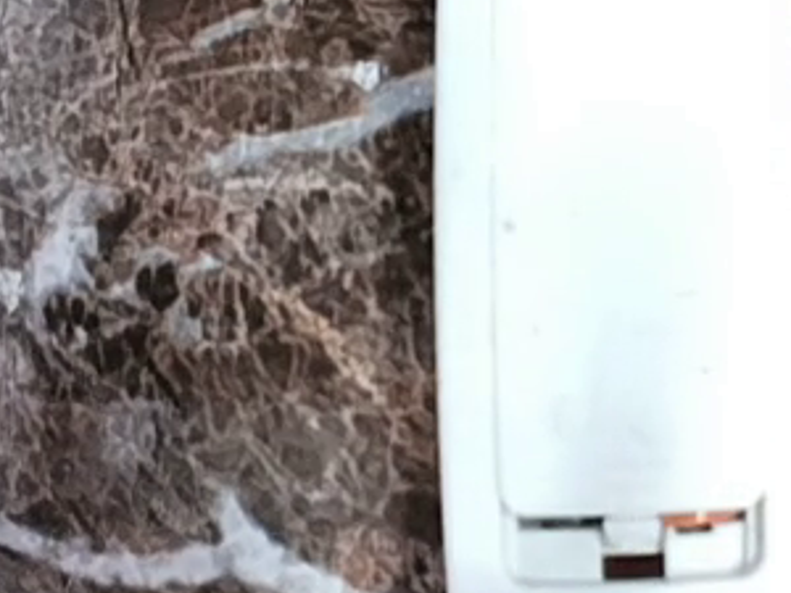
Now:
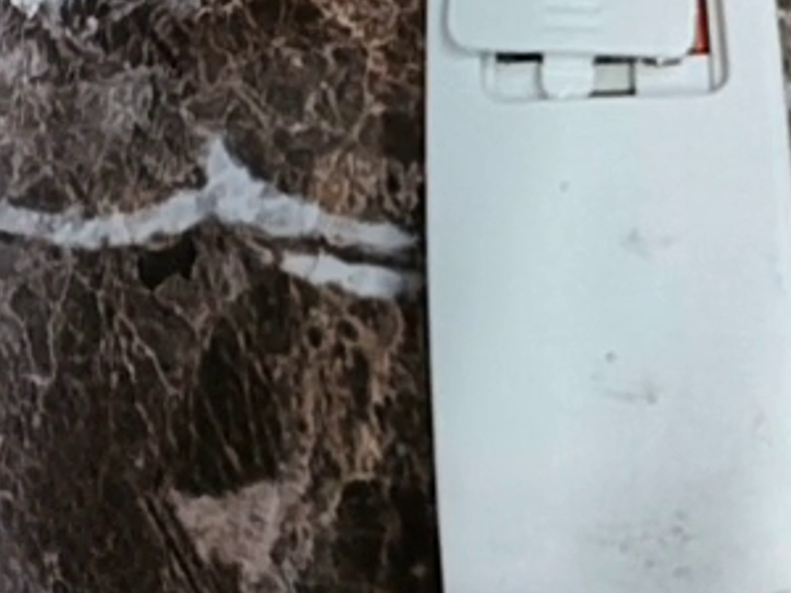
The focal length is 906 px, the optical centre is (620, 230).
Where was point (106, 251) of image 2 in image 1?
[119, 590]
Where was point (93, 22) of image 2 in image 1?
[82, 334]
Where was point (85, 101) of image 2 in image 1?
[81, 426]
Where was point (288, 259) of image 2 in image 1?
out of view
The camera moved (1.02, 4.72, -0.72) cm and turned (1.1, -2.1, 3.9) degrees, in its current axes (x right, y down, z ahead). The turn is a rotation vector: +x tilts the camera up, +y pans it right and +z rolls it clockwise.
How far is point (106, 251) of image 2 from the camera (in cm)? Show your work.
Same point in image 1: (119, 590)
Lens distortion: too large to triangulate
Depth ≈ 10.2 cm
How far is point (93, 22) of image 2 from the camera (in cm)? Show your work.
Same point in image 1: (82, 334)
Lens distortion: too large to triangulate
Depth ≈ 10.7 cm
